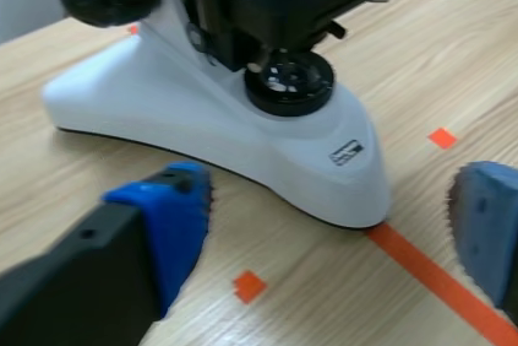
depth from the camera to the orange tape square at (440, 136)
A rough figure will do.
42 cm
